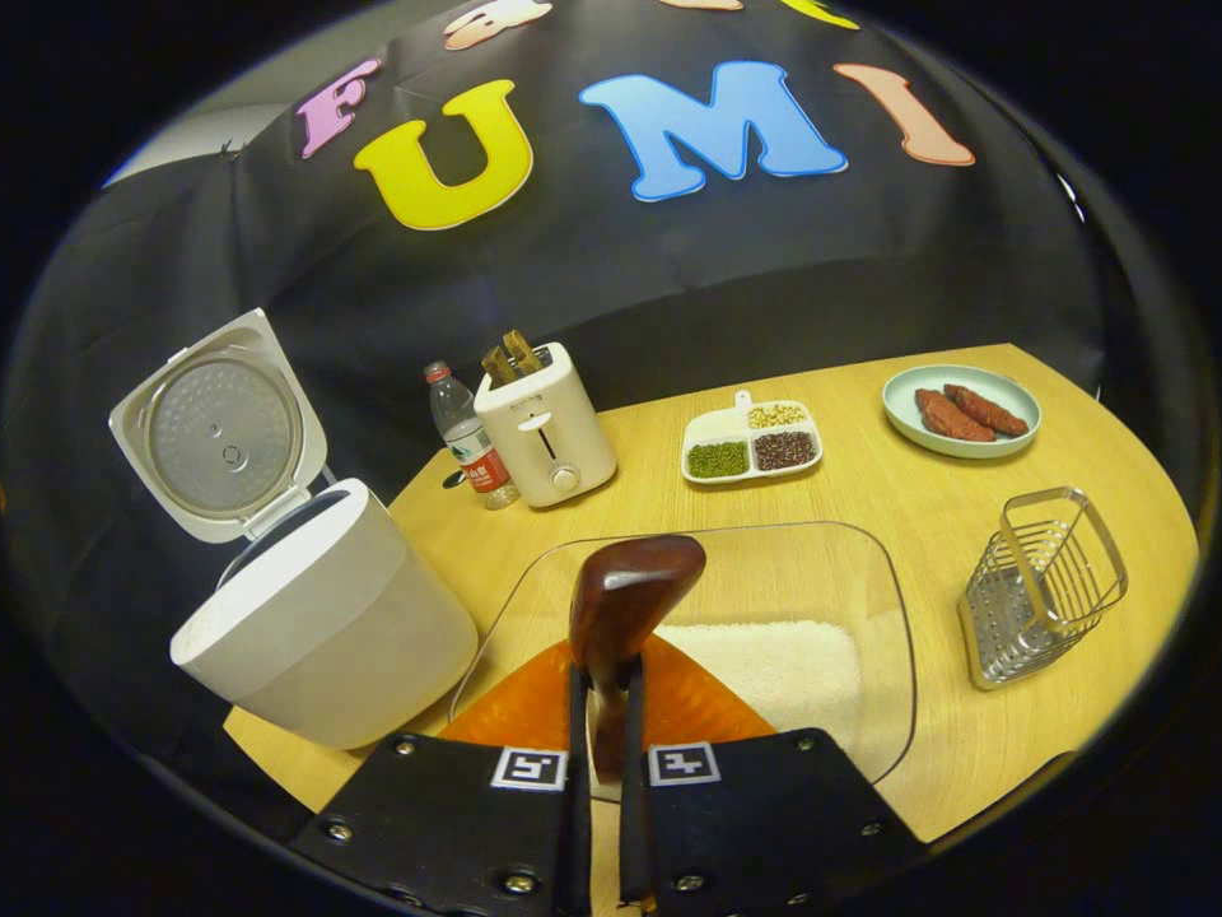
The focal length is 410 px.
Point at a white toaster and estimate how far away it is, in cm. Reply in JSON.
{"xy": [533, 412], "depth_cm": 42.4}
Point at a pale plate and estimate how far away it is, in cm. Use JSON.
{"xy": [924, 377], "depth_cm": 38.9}
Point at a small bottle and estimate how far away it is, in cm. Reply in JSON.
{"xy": [461, 431], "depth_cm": 47.2}
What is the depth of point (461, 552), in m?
0.482
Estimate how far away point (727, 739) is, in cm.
7.3
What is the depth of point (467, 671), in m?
0.281
